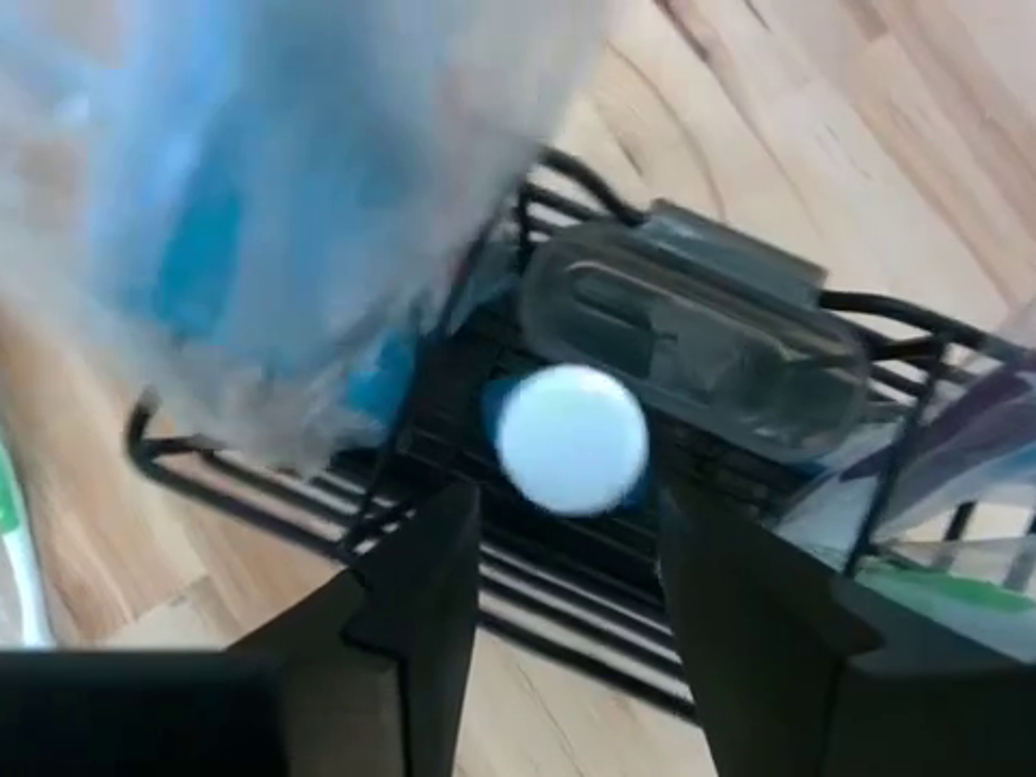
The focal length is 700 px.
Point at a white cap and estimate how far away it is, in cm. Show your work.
Pixel: (573, 424)
Opposite edges: (497, 440), (646, 440)
Apparent size = 646 - 497 = 149 px
Physical size: about 2.2 cm
Depth = focal length * physical size / apparent size = 700 * 2.2 / 149 = 10.3 cm
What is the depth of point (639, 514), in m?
0.179
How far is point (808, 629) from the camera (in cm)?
6.2
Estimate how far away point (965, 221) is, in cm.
20.3
